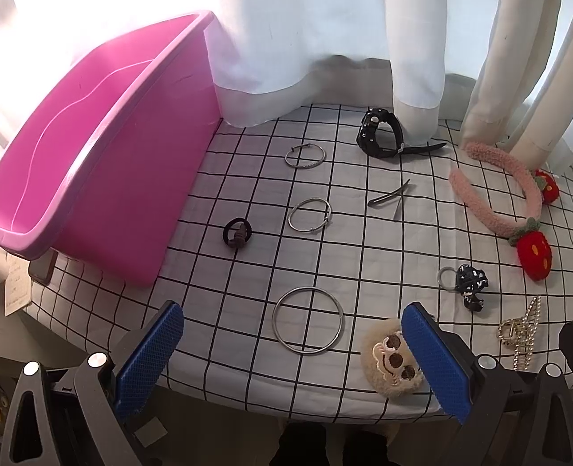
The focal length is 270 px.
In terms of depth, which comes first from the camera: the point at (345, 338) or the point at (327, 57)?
the point at (345, 338)
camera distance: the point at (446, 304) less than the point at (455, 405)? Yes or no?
no
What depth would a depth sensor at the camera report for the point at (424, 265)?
around 28.2 centimeters
